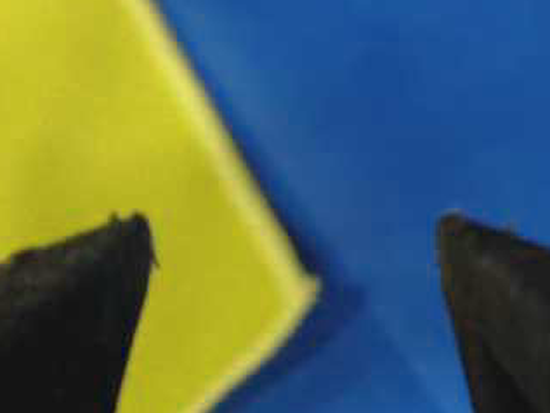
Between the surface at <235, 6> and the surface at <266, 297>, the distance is 3.1in.
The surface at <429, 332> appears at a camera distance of 10.3in.
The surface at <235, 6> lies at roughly 11.6in from the camera.
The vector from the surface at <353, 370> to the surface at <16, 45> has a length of 4.8in.
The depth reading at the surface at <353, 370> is 10.3in.
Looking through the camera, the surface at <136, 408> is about 10.4in away.
